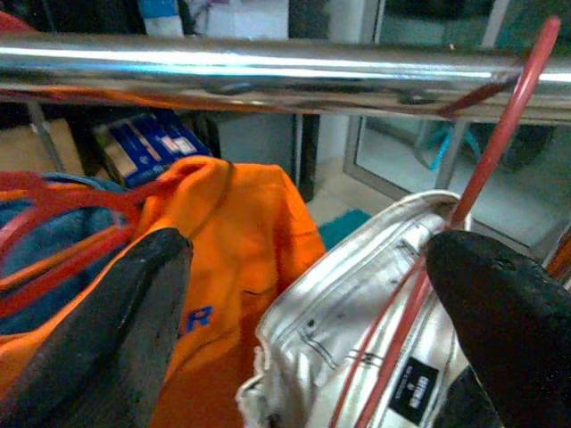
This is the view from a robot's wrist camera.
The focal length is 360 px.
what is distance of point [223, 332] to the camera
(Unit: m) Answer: About 0.297m.
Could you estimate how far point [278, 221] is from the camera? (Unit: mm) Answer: It's roughly 322mm from the lens.
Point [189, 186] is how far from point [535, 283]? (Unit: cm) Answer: Close to 20.1cm.
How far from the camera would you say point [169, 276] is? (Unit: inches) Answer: Estimated at 3.2in.
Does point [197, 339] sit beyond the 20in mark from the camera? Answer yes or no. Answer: no
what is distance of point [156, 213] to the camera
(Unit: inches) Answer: Roughly 8.8in.
